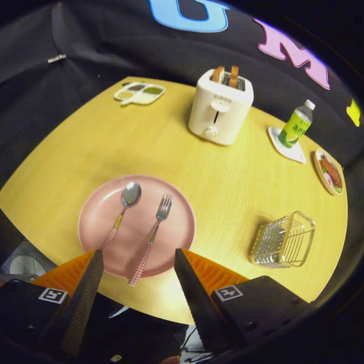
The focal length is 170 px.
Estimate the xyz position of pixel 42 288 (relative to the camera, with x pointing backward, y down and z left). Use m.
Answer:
(-0.045, 0.066, 0.068)

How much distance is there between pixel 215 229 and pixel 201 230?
0.096 feet

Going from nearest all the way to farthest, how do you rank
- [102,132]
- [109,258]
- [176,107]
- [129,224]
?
[109,258]
[129,224]
[102,132]
[176,107]

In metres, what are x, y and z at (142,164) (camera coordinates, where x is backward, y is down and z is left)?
(-0.365, -0.046, 0.088)

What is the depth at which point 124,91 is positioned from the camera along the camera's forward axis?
1.726 feet

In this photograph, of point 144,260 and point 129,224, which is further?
point 129,224

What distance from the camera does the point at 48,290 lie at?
4.5cm

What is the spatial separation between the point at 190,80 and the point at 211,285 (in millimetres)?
796

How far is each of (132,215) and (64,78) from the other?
916 millimetres

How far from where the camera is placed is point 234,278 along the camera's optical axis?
89mm

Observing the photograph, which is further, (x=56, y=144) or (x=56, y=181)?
(x=56, y=144)

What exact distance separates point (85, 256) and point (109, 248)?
0.163 meters

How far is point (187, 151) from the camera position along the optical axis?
405mm

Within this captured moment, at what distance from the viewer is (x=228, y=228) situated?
0.312 meters

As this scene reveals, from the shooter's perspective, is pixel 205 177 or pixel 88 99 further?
pixel 88 99

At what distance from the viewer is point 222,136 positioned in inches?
15.77

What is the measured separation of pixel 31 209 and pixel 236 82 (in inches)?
23.62

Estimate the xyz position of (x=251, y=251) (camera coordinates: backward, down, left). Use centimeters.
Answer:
(-29.1, 15.5, -15.1)

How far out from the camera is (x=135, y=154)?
379mm

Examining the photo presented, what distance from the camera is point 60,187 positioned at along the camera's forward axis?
0.302 m

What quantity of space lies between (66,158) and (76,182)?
0.328ft

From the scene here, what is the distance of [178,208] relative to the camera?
310mm

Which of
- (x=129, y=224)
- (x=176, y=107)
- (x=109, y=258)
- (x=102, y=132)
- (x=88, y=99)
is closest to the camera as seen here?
(x=109, y=258)
